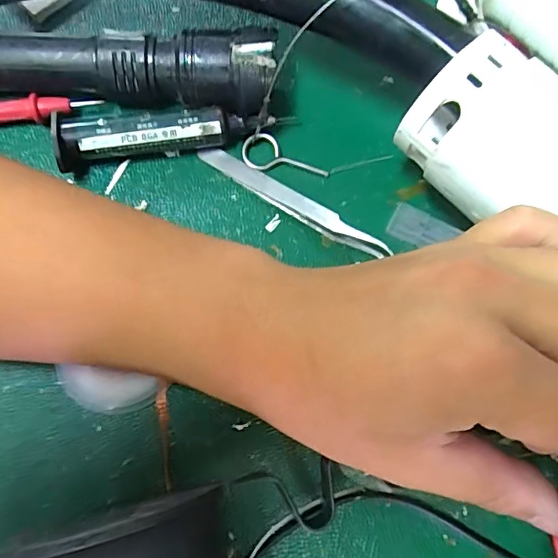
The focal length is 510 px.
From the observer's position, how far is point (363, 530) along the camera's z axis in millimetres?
207

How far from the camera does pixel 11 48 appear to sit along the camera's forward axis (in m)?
0.242

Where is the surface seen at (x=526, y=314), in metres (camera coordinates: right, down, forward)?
(0.069, 0.010, 0.143)

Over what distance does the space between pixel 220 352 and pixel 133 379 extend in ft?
0.238

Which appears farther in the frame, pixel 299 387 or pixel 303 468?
pixel 303 468

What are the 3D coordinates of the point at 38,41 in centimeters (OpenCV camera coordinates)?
(-11.2, -11.1, 24.0)

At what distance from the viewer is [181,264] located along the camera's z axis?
0.179 metres

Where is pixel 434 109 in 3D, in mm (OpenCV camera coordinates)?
(61, -67, 202)

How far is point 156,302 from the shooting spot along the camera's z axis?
0.557 ft

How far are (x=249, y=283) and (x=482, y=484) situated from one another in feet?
0.328

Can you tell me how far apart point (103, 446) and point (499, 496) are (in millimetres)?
152

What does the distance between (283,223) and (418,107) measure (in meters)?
0.080

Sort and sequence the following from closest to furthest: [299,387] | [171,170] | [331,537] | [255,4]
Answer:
[299,387] → [331,537] → [255,4] → [171,170]

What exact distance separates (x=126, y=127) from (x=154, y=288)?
0.325 feet

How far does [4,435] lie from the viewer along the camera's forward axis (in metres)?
0.214

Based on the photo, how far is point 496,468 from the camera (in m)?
0.165

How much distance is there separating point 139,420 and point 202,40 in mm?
172

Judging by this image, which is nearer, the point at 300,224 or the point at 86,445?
the point at 86,445

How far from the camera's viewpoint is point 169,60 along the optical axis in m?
0.240

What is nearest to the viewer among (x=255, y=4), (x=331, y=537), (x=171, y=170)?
(x=331, y=537)

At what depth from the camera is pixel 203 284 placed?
0.175 meters

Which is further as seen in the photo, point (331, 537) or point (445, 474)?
point (331, 537)

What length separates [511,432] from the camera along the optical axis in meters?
0.134
